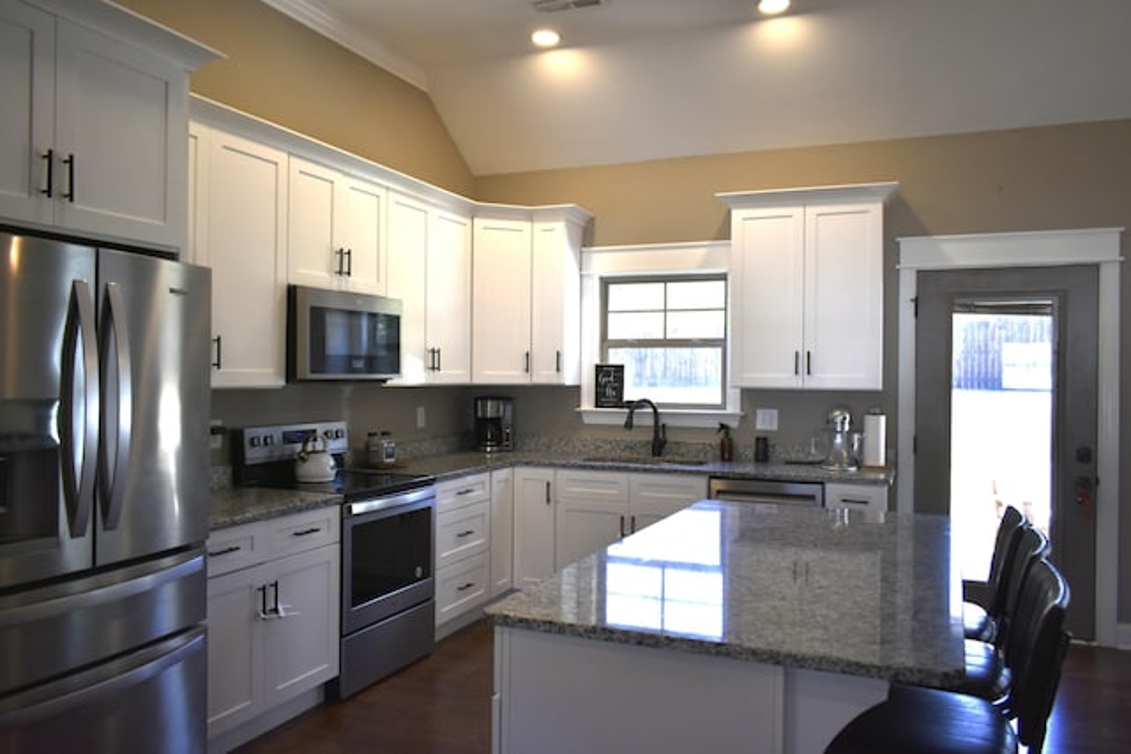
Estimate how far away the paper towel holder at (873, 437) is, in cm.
446.9
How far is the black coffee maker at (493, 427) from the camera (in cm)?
528.1
